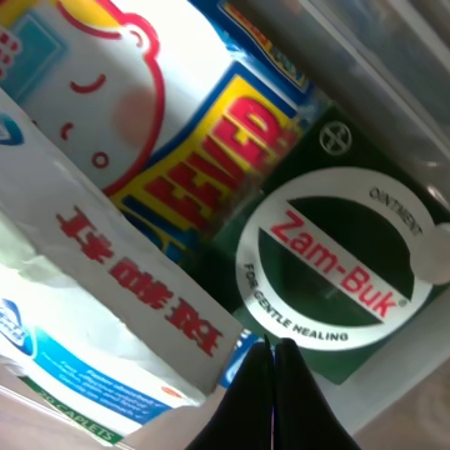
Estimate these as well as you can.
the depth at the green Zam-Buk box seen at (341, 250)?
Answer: Approximately 11.7 centimetres.
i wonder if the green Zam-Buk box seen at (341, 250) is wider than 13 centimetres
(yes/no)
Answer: No.
